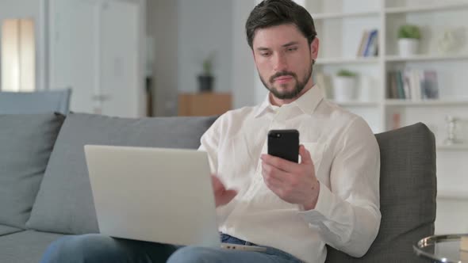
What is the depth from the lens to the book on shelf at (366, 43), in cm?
451.6
